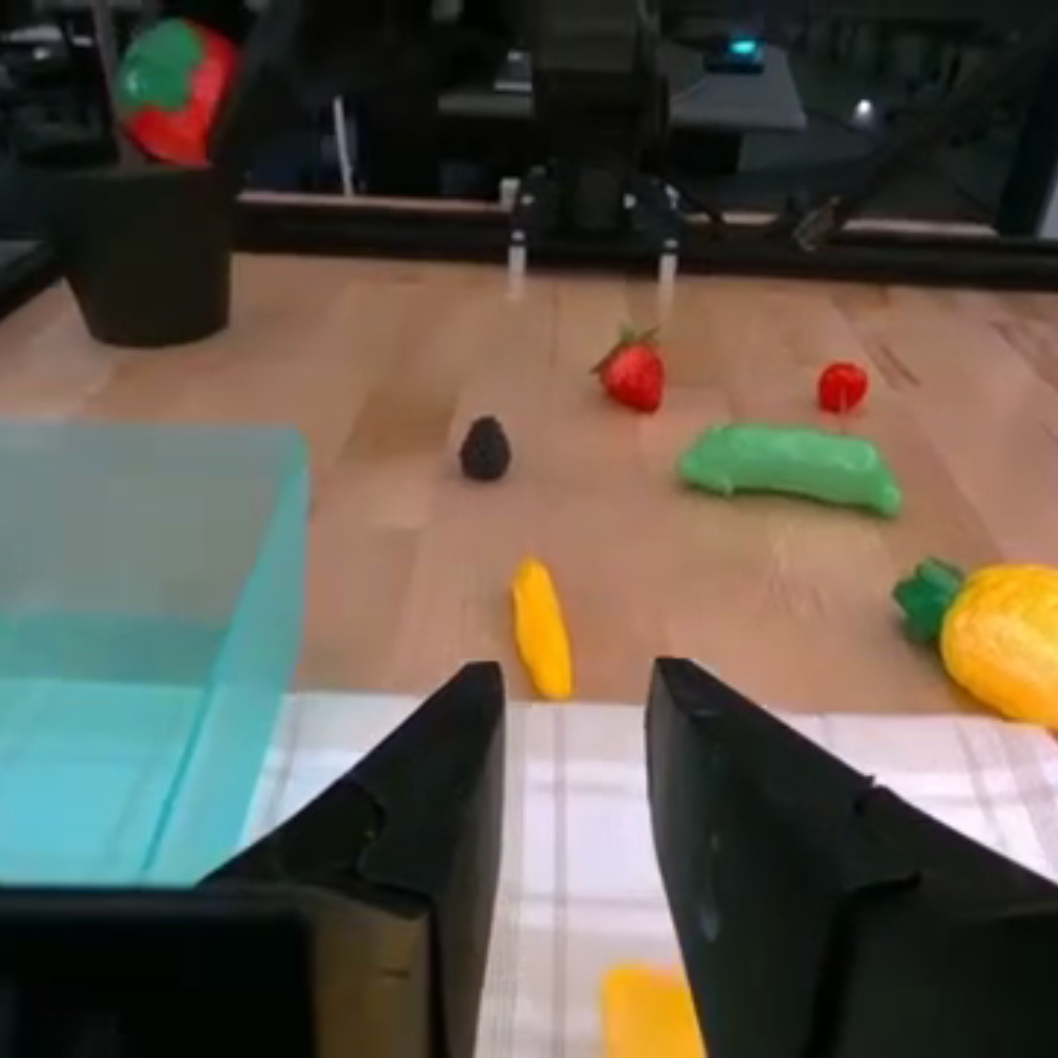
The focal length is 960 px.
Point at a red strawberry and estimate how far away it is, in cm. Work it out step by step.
Pixel: (633, 371)
Endpoints: (628, 330), (628, 404)
Apparent size = 404 − 330 = 74 px
Actual size ≈ 4.0 cm
Distance = focal length × actual size ÷ apparent size = 960 × 4.0 ÷ 74 = 51.9 cm
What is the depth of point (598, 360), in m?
0.55
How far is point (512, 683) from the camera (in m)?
0.31
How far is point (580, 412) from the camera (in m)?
0.49
